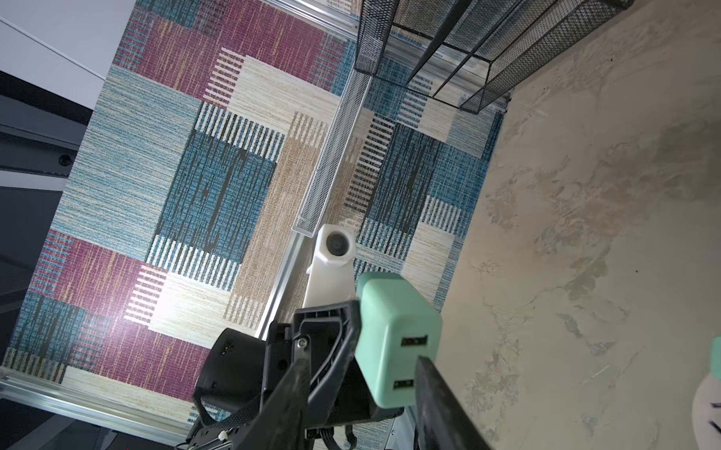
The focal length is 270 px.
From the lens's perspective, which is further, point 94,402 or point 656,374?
point 94,402

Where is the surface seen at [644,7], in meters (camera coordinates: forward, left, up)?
(0.363, -0.396, 0.284)

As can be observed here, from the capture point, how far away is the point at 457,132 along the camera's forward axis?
72.0cm

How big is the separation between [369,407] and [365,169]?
576mm

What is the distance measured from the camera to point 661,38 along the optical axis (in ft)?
1.069

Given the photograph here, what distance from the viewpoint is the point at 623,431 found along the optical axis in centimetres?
24.8

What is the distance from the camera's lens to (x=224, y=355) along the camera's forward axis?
0.237 m

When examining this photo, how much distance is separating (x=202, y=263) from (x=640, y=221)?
79.2cm

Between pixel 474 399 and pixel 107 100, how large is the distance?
97.5 cm

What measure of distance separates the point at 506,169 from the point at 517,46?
0.232 m

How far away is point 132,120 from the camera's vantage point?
0.636 meters

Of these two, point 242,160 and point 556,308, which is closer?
point 556,308

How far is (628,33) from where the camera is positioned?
14.77 inches

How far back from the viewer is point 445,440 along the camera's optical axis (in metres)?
0.063

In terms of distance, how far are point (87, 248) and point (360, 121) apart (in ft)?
2.342

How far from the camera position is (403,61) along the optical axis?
694 millimetres

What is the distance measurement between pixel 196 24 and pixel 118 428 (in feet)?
3.008

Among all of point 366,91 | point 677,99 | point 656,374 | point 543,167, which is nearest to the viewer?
point 656,374

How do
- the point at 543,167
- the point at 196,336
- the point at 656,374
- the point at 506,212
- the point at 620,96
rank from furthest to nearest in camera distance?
the point at 196,336
the point at 506,212
the point at 543,167
the point at 620,96
the point at 656,374

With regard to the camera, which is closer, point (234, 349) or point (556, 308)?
point (234, 349)

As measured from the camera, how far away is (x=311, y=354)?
0.175 metres

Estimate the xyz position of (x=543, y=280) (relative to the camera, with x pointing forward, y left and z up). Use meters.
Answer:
(0.386, -0.265, -0.075)

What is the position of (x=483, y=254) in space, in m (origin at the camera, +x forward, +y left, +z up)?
(0.551, -0.254, -0.056)
